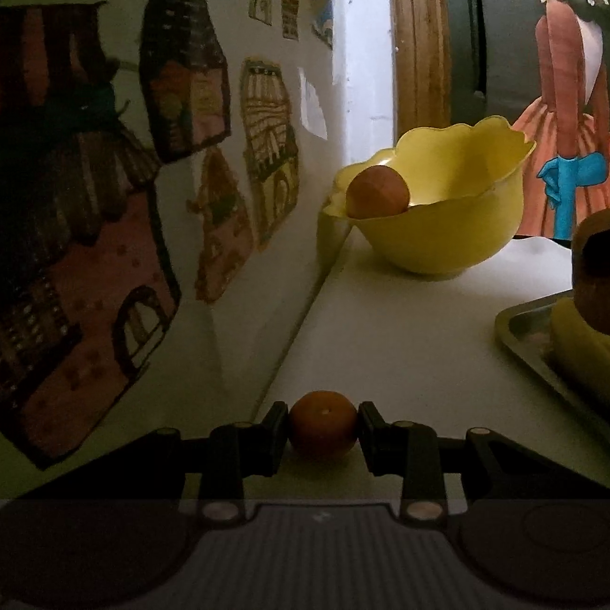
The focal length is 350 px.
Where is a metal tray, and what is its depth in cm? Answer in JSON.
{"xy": [521, 327], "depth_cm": 24.4}
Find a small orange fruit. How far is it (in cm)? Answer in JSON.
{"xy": [323, 418], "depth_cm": 13.6}
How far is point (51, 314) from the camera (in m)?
0.061
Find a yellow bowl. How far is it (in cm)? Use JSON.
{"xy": [461, 174], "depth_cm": 36.7}
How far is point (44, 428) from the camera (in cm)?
5.9
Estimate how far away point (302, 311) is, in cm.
26.7
